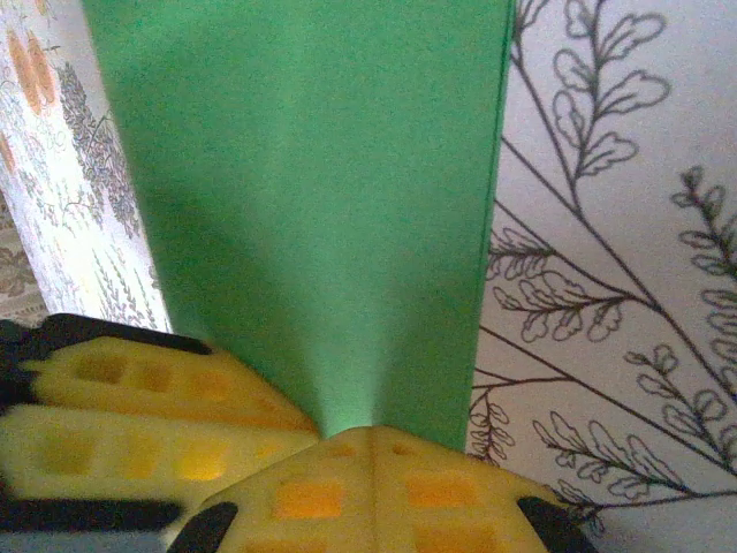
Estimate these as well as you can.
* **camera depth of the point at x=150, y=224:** 0.156 metres
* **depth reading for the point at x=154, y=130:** 0.125 metres
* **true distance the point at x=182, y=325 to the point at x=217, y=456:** 0.087 metres
